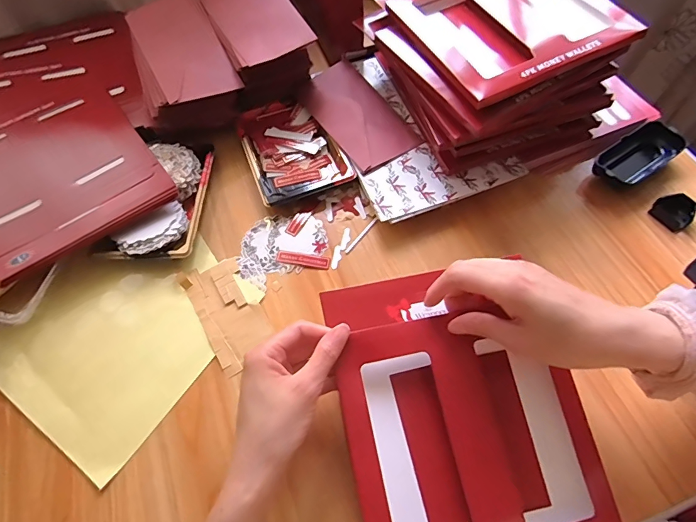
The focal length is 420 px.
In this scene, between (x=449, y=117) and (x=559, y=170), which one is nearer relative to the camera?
(x=449, y=117)

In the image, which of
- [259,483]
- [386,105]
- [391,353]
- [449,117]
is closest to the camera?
[259,483]

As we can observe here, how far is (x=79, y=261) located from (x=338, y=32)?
438mm

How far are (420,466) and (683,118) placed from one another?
1.650 m

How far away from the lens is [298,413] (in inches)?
12.12

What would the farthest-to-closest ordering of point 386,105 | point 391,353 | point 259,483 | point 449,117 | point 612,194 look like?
point 386,105 → point 612,194 → point 449,117 → point 391,353 → point 259,483

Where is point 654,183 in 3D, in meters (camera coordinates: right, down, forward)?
(0.361, -0.091, 0.502)

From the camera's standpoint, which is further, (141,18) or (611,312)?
(141,18)

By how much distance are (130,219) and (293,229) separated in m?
0.182

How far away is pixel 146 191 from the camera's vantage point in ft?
1.563

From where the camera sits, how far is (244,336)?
1.395 feet

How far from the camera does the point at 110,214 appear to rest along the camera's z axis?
1.523 feet

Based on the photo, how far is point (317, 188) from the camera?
0.514 m

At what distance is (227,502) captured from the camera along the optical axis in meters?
0.287

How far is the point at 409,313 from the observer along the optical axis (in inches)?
14.98

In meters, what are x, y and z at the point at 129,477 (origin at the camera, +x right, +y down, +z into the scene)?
(-0.193, 0.191, 0.369)

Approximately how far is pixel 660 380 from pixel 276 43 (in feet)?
1.623

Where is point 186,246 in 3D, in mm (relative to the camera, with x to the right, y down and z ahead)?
(-177, -16, 458)

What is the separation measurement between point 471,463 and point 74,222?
1.498 ft

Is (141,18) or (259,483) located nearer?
(259,483)

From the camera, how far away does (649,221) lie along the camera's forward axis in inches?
18.75

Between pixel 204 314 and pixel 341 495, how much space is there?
219 mm

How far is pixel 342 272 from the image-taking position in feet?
1.506
